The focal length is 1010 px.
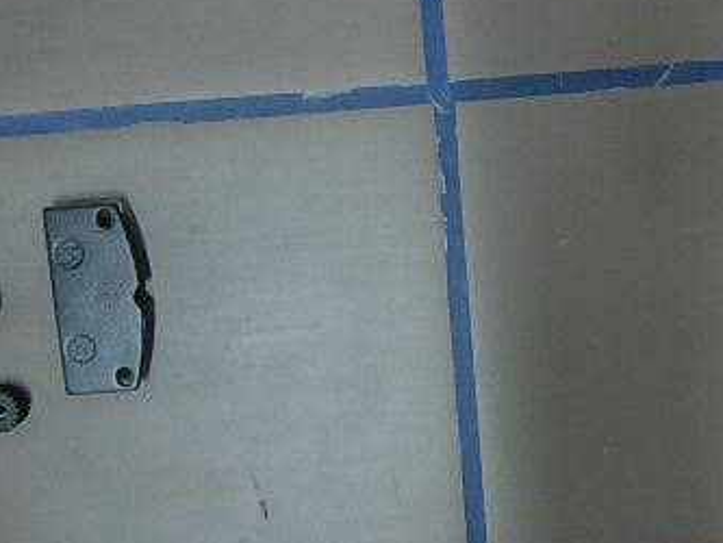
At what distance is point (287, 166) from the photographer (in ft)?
1.56

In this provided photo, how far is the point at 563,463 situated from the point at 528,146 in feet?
0.51

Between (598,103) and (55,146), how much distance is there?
0.25 meters

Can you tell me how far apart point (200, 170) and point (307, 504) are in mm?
170

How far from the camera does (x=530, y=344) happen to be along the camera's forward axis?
0.48 metres

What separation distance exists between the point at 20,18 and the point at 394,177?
0.18m

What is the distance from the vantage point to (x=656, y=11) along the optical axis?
44.4cm

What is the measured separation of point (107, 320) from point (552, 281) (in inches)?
8.25

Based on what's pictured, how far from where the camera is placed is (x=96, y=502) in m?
0.52

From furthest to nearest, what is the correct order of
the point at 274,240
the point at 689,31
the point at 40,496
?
the point at 40,496
the point at 274,240
the point at 689,31

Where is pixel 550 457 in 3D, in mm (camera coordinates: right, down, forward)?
(92, 91, 486)

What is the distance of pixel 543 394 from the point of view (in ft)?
1.58

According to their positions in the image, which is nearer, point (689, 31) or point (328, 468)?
point (689, 31)

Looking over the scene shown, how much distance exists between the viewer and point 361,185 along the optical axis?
1.554ft

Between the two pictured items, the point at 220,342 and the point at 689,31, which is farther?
the point at 220,342

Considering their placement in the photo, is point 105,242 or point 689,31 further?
point 105,242

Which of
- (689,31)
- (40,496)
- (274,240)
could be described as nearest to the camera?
(689,31)

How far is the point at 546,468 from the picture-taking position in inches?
19.17

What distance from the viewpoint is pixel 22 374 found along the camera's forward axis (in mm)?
509

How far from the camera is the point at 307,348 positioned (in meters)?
0.49

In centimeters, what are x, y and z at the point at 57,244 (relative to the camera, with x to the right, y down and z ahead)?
(-13.9, -1.3, 48.7)

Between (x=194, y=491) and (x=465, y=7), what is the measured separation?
0.877 ft

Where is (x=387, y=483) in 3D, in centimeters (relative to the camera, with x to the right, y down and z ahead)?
(1.3, 10.4, 49.7)
